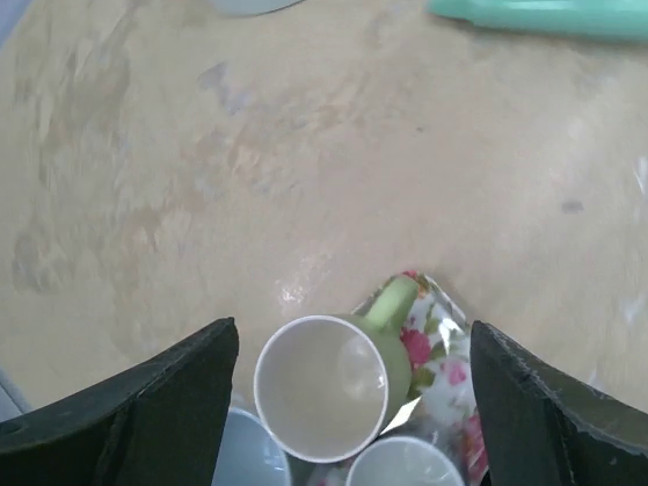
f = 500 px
The pale green mug at (333, 375): still ahead of the fingertips after they advance 4 centimetres in the direction they face?
yes

my fingertips and the white-rimmed mug at (407, 479): how far apart in centimeters? Reply in plain English.
19.4 centimetres, roughly.

My fingers vs the pale green mug at (333, 375): how far apart, left to right in centimeters? Reply in plain English.
About 2.1 centimetres to the left, I think.

